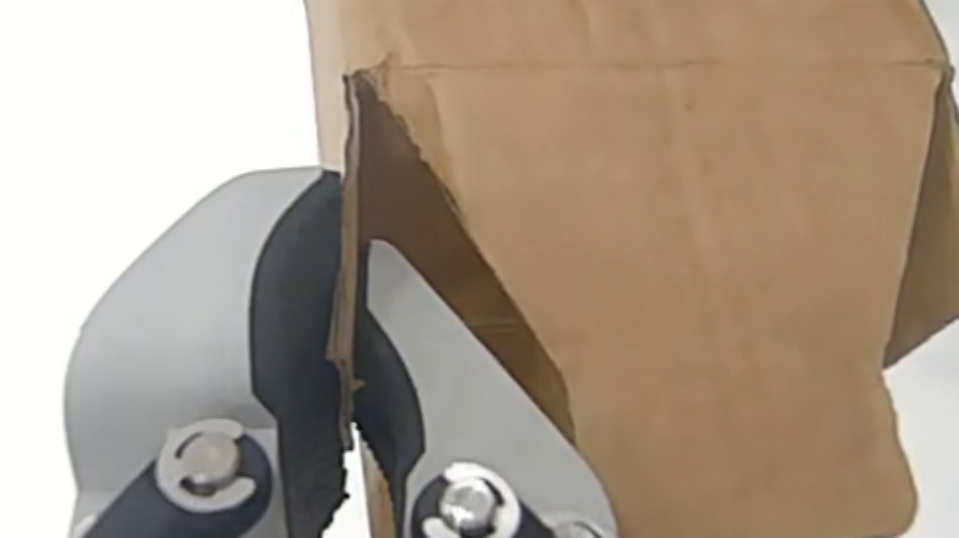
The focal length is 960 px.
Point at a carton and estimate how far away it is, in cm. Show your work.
Pixel: (631, 60)
Edges: (329, 163), (945, 54)
Apparent size = sqrt((945 - 329)^2 + (163 - 54)^2) = 626 px
Real size ≈ 8.6 cm
Depth = focal length * real size / apparent size = 960 * 8.6 / 626 = 13.2 cm
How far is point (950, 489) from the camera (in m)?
0.266
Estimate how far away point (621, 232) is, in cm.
12.5
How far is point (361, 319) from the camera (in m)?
0.115
